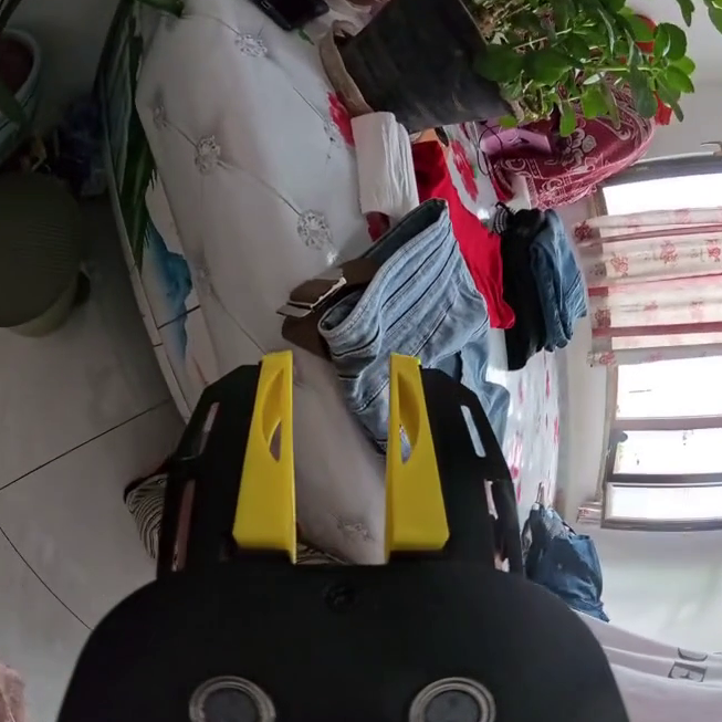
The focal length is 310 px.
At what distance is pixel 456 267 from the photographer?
0.334 m

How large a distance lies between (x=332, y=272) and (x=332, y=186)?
0.099 meters

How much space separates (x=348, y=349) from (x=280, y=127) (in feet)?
0.686

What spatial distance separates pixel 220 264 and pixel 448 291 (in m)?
0.224

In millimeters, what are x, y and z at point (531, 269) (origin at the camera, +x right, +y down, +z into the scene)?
(411, -218, 668)

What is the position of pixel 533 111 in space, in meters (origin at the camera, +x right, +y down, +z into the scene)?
(0.216, -0.305, 0.274)

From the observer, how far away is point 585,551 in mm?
914

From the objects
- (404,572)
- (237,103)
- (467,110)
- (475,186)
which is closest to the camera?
(404,572)

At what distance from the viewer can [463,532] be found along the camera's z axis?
0.064 m

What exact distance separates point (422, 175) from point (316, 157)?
7.30 inches

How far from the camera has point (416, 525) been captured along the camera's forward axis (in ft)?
0.214

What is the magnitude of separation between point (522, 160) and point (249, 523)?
3.780 feet

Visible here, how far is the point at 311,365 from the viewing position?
25.6cm

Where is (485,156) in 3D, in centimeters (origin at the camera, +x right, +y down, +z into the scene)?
(39.6, -63.5, 80.6)

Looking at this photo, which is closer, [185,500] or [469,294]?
[185,500]

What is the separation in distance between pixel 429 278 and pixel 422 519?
0.827 ft

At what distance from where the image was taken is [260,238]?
0.234 m

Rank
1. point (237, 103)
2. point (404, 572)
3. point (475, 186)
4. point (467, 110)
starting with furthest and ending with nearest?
point (475, 186) > point (467, 110) > point (237, 103) > point (404, 572)

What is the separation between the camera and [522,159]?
805mm

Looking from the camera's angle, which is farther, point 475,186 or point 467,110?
point 475,186

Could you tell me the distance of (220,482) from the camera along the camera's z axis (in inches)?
2.78

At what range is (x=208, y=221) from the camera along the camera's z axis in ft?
0.791

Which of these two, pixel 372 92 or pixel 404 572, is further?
pixel 372 92
